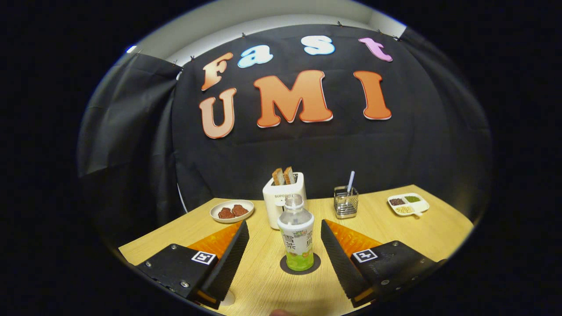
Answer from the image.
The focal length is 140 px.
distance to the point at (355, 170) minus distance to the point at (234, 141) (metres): -0.096
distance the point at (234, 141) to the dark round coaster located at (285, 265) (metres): 0.623
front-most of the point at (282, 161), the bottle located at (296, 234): bottle located at (296, 234)
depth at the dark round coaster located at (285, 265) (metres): 0.232
